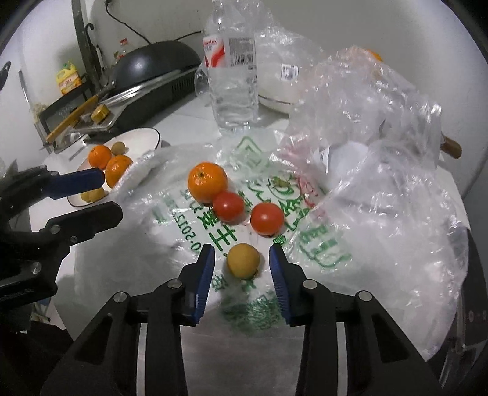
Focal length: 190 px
I'm curious how wide the small yellow-brown fruit at 243,257 is. Use a full sentence.
Side to side, the width of the small yellow-brown fruit at 243,257 is about 0.02 meters.
What's the depth of the small yellow-brown fruit at 243,257 in this frame? Use a full sentence.
The distance from the camera to the small yellow-brown fruit at 243,257 comes out to 0.13 meters.
